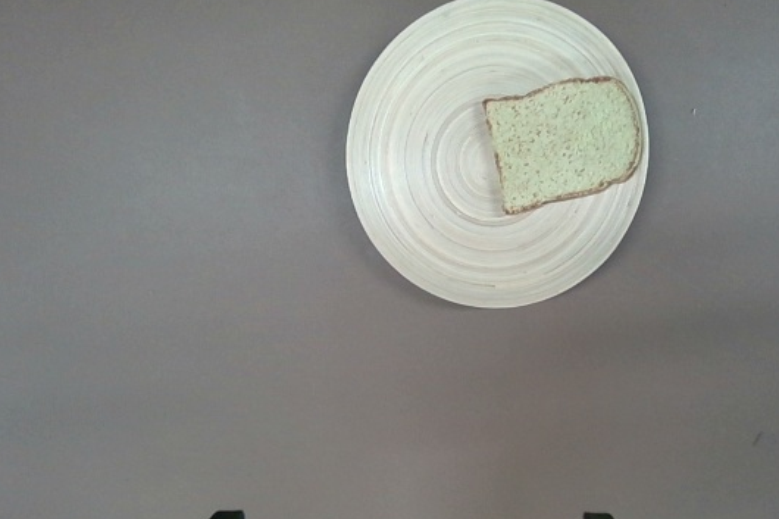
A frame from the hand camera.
Horizontal direction for moving the darker crust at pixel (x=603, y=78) to the plate at pixel (x=421, y=162)? (left/right)
=> left
At a 5.7cm opening, is the bread narrow enough for the gripper fingers? Yes or no?
=> no
Compared to the plate at pixel (x=421, y=162), is the bread more to the left or to the right in this photo?
=> right
Which direction on screen, down or up, brings the plate at pixel (x=421, y=162) to the darker crust?
=> up
